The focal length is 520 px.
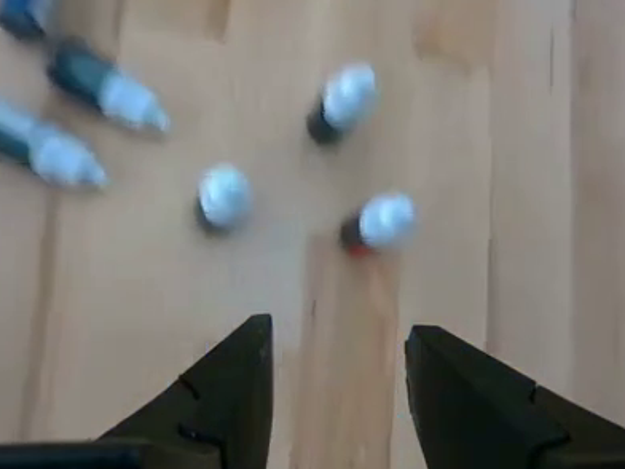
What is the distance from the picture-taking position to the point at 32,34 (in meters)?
0.20

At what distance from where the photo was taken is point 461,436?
0.08 meters

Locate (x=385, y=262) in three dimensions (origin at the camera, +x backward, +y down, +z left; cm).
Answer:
(-22.8, 1.2, -3.2)

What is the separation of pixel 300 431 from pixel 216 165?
0.375 feet

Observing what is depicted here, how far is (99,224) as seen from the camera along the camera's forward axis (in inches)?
7.80

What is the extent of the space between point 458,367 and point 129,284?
0.15 m

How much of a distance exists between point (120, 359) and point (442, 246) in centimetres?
14.6

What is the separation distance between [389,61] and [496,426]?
0.678 ft

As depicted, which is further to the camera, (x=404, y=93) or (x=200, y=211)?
(x=404, y=93)

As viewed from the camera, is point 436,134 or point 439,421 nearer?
point 439,421

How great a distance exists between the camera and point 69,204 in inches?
7.73

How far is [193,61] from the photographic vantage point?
8.65 inches

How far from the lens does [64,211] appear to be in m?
0.20

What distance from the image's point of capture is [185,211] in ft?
0.68

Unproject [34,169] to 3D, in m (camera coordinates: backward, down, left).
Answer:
(-0.185, -0.023, 0.101)

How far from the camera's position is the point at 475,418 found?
7.5 cm

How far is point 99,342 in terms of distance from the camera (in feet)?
0.63

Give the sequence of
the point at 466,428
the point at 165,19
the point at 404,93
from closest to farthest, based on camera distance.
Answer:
the point at 466,428
the point at 165,19
the point at 404,93

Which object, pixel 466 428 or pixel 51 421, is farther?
pixel 51 421

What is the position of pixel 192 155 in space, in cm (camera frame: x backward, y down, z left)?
(-21.3, -3.2, 5.0)

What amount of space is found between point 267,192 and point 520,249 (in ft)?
0.41

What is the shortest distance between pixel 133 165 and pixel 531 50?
206mm

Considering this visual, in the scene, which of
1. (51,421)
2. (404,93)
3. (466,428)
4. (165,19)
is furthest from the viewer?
(404,93)
